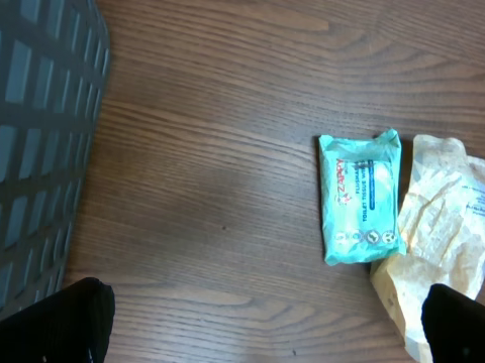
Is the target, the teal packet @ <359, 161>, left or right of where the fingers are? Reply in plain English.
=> To bring the tool in line with the teal packet @ <359, 161>, nudge it right.
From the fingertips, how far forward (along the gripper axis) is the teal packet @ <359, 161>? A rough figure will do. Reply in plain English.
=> Ignoring sideways offset, the teal packet @ <359, 161> is ahead of the fingertips along the approach axis by 21cm.
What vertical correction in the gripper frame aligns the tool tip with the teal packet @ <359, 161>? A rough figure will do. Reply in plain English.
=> The up/down offset of the teal packet @ <359, 161> from the tool axis, in the gripper frame, is 4cm down.
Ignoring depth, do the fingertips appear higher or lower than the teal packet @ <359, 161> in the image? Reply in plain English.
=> The fingertips are lower in the image.
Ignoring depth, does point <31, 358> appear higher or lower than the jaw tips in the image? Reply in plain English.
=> Point <31, 358> is lower in the image.
